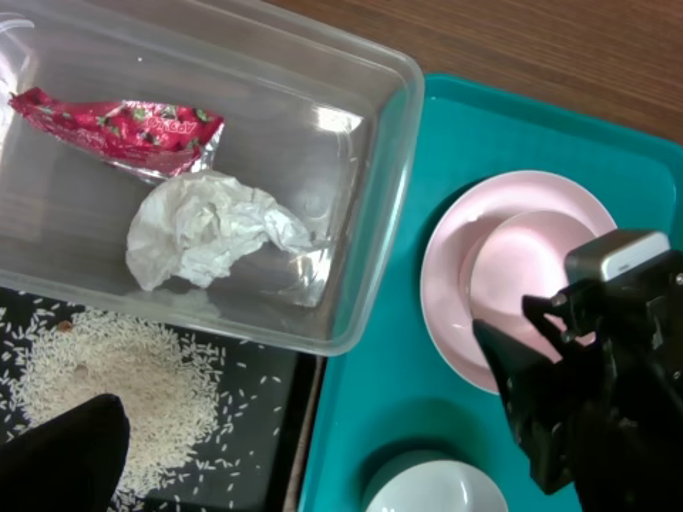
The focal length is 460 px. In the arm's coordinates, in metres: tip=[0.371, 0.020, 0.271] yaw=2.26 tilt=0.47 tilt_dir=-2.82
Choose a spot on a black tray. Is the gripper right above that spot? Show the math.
Black tray: pixel (261, 441)
Where the gripper would land: (285, 293)
Offset right in the picture ≈ -0.018 m
Offset up in the picture ≈ -0.119 m
Picture right, in the arm's axes = (cos(yaw), sin(yaw)) = (cos(2.26), sin(2.26)) = (-0.636, 0.772)
Picture up, in the arm's axes = (-sin(yaw), cos(yaw)) = (-0.772, -0.636)
Move = offset right × picture right + offset up × picture up = -0.018 × (-0.636, 0.772) + (-0.119) × (-0.772, -0.636) = (0.103, 0.062) m
New position = tip + move = (0.371, 0.020) + (0.103, 0.062) = (0.474, 0.082) m
Distance to move = √(0.103² + 0.062²) = 0.120 m
Lined up (within 0.02 m)? 0.120 ≥ 0.02, so no
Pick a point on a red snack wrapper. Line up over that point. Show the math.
Red snack wrapper: pixel (151, 137)
Where the gripper would land: (285, 293)
Offset right in the picture ≈ -0.096 m
Offset up in the picture ≈ 0.113 m
Picture right, in the arm's axes = (cos(yaw), sin(yaw)) = (cos(2.26), sin(2.26)) = (-0.636, 0.772)
Picture up, in the arm's axes = (-sin(yaw), cos(yaw)) = (-0.772, -0.636)
Move = offset right × picture right + offset up × picture up = -0.096 × (-0.636, 0.772) + 0.113 × (-0.772, -0.636) = (-0.026, -0.146) m
New position = tip + move = (0.371, 0.020) + (-0.026, -0.146) = (0.345, -0.126) m
Distance to move = √((-0.026)² + (-0.146)²) = 0.148 m
Lined up before moving (within 0.02 m)? 0.148 ≥ 0.02, so no
